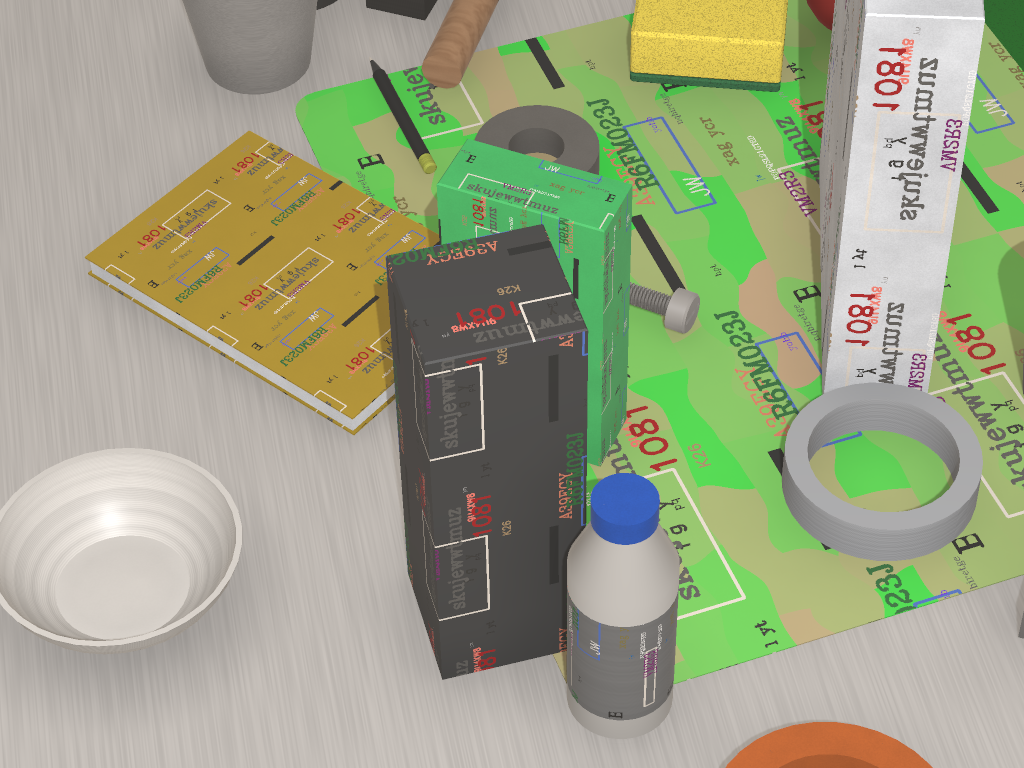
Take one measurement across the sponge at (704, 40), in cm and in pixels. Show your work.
Physical size ≈ 8.9 cm
Opposite edges: (631, 35), (783, 46)
Size in the image = √((783 − 631)² + (46 − 35)²) = 152 px
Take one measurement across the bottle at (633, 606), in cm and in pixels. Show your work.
Physical size ≈ 4.9 cm
Opposite edges: (567, 606), (677, 606)
Size in the image = 677 − 567 = 110 px
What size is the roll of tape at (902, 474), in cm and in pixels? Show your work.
Physical size ≈ 9.7 cm
Opposite edges: (784, 457), (979, 485)
Size in the image = √((979 − 784)² + (485 − 457)²) = 197 px
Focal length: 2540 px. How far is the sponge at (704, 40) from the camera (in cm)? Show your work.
Distance from the camera = focal length × physical size / size in the image = 2540 × 8.9 / 152 = 148.7 cm
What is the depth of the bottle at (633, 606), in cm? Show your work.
Distance from the camera = focal length × physical size / size in the image = 2540 × 4.9 / 110 = 113.1 cm
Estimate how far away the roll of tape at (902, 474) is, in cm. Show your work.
Distance from the camera = focal length × physical size / size in the image = 2540 × 9.7 / 197 = 125.1 cm
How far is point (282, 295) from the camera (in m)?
1.37
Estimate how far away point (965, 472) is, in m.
1.26
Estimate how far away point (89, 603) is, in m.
1.24
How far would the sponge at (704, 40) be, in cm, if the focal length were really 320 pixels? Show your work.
Distance from the camera = focal length × physical size / size in the image = 320 × 8.9 / 152 = 18.7 cm
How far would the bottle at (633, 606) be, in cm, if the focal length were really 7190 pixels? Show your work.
Distance from the camera = focal length × physical size / size in the image = 7190 × 4.9 / 110 = 320.3 cm
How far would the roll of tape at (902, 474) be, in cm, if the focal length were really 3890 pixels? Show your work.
Distance from the camera = focal length × physical size / size in the image = 3890 × 9.7 / 197 = 191.5 cm
